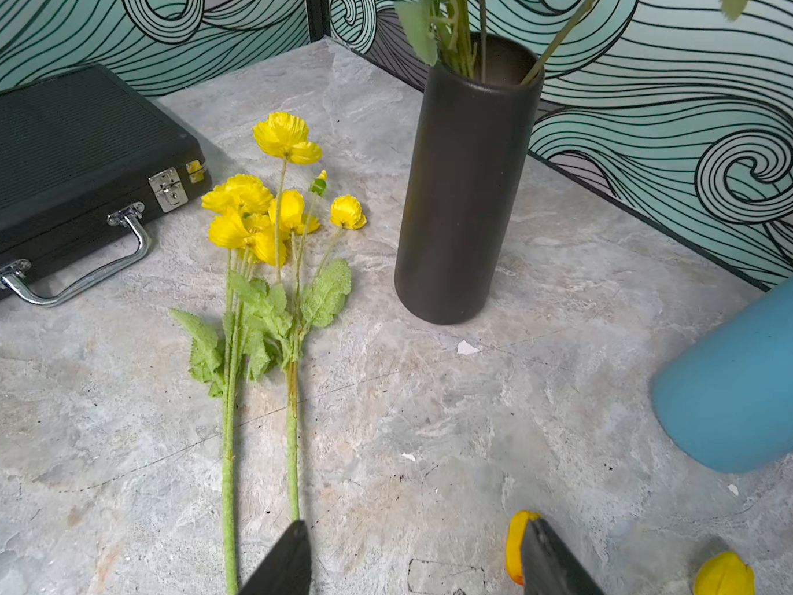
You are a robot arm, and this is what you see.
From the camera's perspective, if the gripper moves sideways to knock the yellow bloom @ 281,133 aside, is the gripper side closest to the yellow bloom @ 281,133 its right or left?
left
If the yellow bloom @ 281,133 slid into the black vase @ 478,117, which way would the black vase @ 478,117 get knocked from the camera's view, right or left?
right
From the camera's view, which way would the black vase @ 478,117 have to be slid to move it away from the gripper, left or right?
right
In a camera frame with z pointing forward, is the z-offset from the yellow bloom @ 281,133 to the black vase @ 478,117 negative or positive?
negative
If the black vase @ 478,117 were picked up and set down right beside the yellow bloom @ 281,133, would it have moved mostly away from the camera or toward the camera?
away from the camera
